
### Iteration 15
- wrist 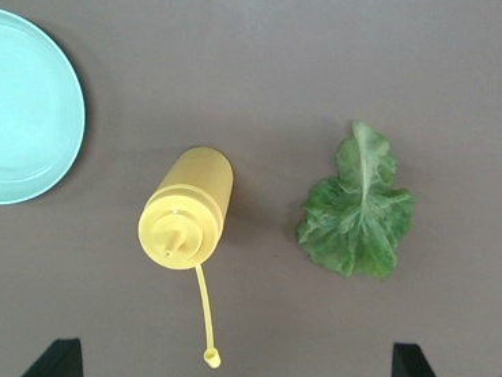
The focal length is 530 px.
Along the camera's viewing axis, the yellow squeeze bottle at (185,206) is 39.8 centimetres out.

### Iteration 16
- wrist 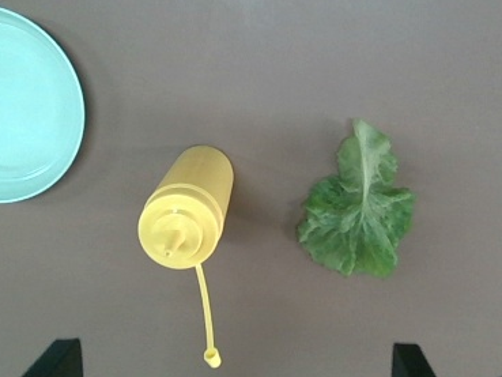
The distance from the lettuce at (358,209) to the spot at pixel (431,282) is 12.9 centimetres.
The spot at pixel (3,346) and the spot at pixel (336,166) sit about 44.3 centimetres from each other.

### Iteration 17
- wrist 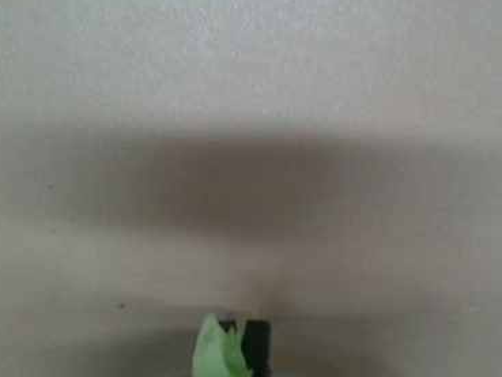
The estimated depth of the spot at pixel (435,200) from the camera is 16.2 centimetres.

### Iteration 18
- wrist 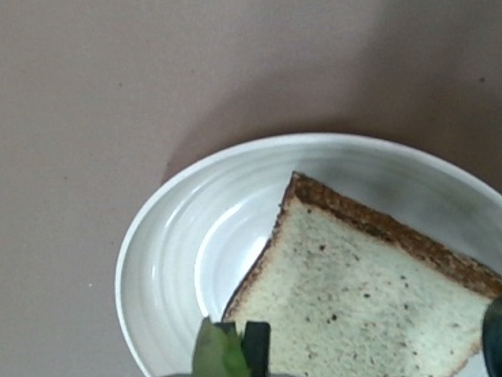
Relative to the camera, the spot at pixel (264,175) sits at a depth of 21.9 centimetres.
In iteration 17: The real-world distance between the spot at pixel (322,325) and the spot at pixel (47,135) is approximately 10.3 centimetres.
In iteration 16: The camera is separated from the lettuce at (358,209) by 54.1 centimetres.
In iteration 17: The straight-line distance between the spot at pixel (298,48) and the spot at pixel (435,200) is 6.3 centimetres.
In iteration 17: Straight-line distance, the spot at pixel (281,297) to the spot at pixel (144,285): 4.3 centimetres.
